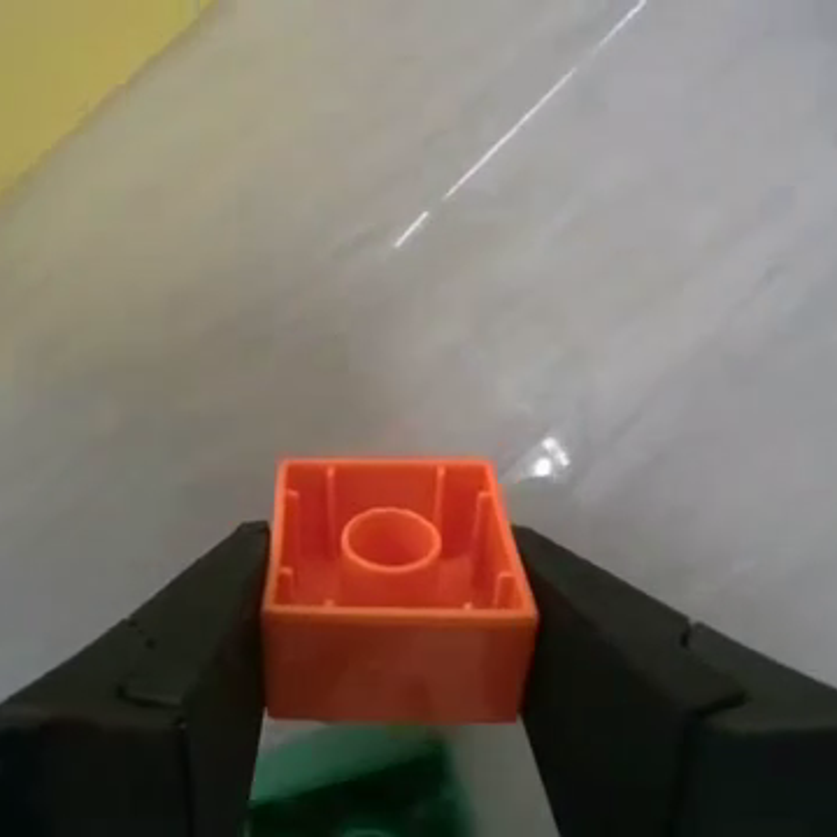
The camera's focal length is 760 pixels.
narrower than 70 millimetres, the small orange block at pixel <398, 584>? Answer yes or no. yes
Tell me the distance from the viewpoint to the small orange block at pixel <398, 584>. around 91 millimetres
